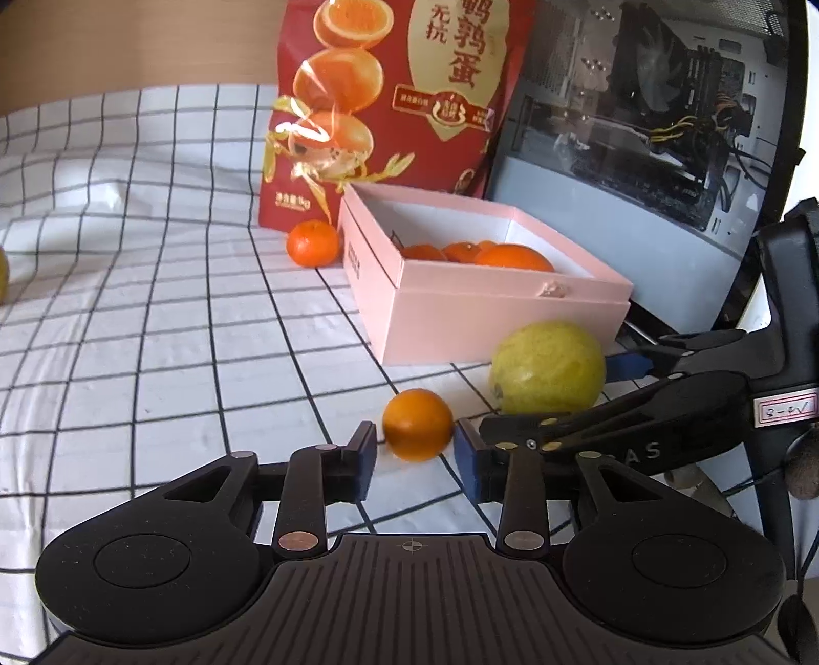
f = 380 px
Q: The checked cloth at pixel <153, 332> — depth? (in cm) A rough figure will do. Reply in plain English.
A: The checked cloth at pixel <153, 332> has a depth from the camera of 21 centimetres.
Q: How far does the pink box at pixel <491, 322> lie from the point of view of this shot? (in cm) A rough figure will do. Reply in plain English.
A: The distance between the lens and the pink box at pixel <491, 322> is 23 centimetres.
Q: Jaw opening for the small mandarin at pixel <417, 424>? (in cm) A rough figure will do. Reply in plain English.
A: The physical width of the small mandarin at pixel <417, 424> comes out to 3 centimetres.
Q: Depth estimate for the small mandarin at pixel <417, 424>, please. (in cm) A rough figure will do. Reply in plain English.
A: The range from the camera to the small mandarin at pixel <417, 424> is 14 centimetres.
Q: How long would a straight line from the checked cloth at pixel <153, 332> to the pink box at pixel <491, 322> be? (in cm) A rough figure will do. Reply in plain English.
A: The distance from the checked cloth at pixel <153, 332> to the pink box at pixel <491, 322> is 22 centimetres.
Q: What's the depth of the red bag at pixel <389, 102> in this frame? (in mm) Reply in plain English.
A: The camera is separated from the red bag at pixel <389, 102> by 322 millimetres.
